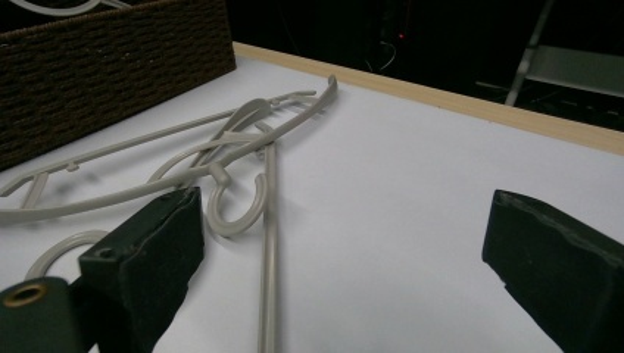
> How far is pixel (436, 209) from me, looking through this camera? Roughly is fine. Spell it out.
twenty-eight centimetres
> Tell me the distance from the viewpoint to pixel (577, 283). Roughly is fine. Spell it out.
six centimetres
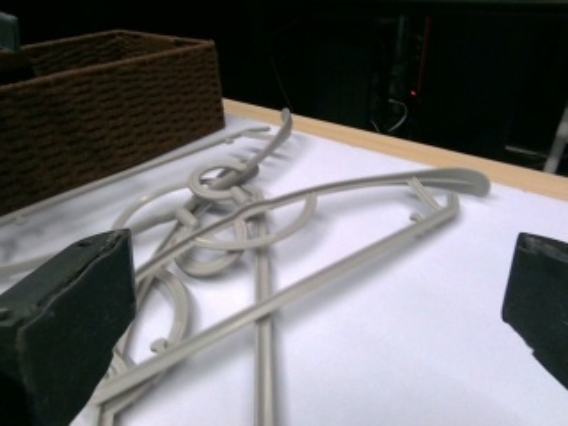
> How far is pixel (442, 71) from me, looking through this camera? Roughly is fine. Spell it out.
one hundred forty-nine centimetres
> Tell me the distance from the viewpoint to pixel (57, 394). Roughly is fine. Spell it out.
six centimetres
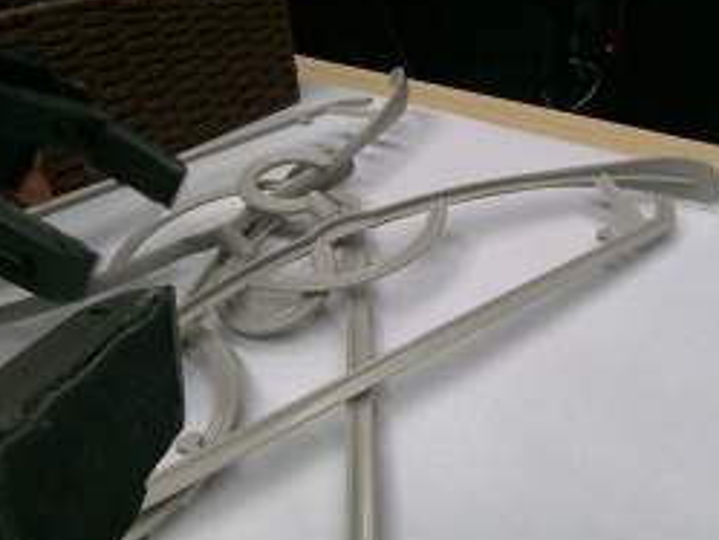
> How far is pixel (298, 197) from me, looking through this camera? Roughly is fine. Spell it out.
thirty-eight centimetres
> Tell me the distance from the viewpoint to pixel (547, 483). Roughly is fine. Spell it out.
twenty-three centimetres
